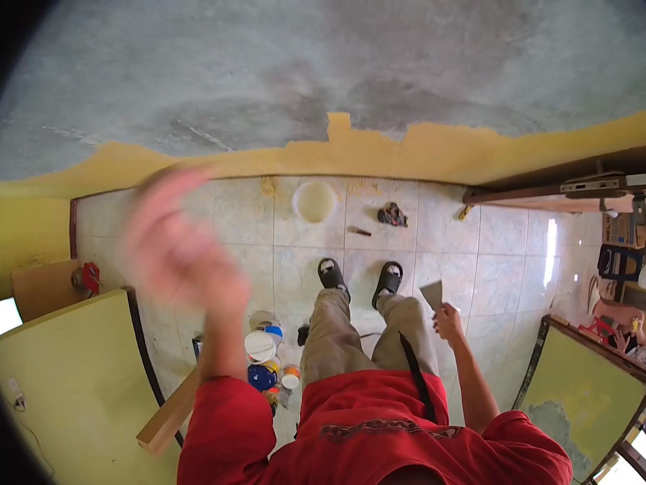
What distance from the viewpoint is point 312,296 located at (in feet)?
4.599

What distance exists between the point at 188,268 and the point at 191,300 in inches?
8.99

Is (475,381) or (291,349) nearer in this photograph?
(475,381)

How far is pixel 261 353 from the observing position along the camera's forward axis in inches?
49.48

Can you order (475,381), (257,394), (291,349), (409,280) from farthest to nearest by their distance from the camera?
(291,349)
(409,280)
(475,381)
(257,394)

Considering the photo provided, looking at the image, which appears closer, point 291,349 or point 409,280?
point 409,280

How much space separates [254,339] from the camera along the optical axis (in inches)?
50.26

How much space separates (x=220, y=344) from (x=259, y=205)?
121.8 cm

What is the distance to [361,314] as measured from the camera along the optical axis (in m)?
1.405

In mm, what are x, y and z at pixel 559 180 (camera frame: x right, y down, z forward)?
(721, -200, 484)

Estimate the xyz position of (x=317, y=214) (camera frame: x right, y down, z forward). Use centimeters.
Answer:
(-3.0, -13.6, 120.3)

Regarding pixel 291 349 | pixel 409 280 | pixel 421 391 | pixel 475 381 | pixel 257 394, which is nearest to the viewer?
pixel 257 394

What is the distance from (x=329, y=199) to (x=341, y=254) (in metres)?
0.330

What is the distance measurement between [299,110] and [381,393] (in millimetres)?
623

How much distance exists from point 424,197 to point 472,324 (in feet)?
2.811

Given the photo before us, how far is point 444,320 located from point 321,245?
0.884 m

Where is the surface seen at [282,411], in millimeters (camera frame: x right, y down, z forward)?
(-302, 1103, 1350)

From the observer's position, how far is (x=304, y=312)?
1432mm

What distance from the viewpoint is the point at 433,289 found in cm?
66.6

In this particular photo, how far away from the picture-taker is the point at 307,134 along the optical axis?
2.056 feet

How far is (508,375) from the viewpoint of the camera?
1334 mm

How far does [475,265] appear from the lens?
129.5cm
